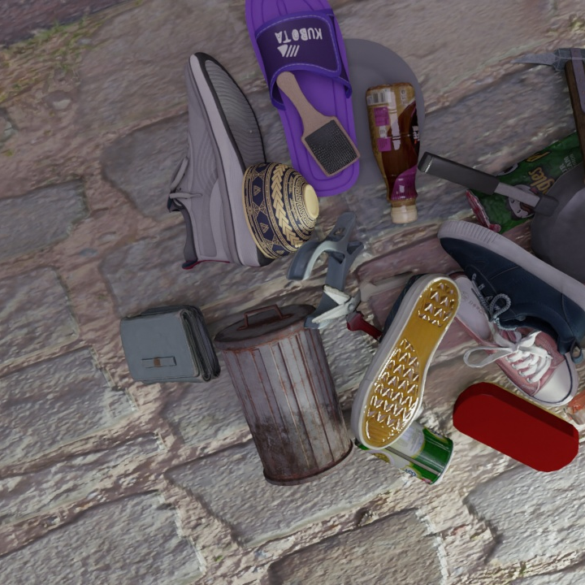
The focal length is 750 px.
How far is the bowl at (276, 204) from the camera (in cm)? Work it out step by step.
Edge pixels: (277, 162), (277, 258)
True size parallel to the image plane ≈ 11.2 cm
Size in pixels = 258 - 162 = 96 px
Depth = focal length × true size / size in pixels = 750 × 11.2 / 96 = 87.5 cm
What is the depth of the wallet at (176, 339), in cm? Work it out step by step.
Edge pixels: (121, 344), (212, 344)
True size parallel to the image plane ≈ 11.3 cm
Size in pixels = 212 - 121 = 91 px
Depth = focal length × true size / size in pixels = 750 × 11.3 / 91 = 93.1 cm
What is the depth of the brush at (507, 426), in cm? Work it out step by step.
Edge pixels: (457, 397), (575, 457)
True size parallel to the image plane ≈ 17.7 cm
Size in pixels = √((575 - 457)² + (457 - 397)²) = 132 px
Depth = focal length × true size / size in pixels = 750 × 17.7 / 132 = 100.6 cm
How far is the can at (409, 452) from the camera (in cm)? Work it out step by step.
Edge pixels: (356, 440), (437, 481)
True size parallel to the image plane ≈ 12.1 cm
Size in pixels = √((437 - 356)² + (481 - 440)²) = 91 px
Depth = focal length × true size / size in pixels = 750 × 12.1 / 91 = 99.7 cm
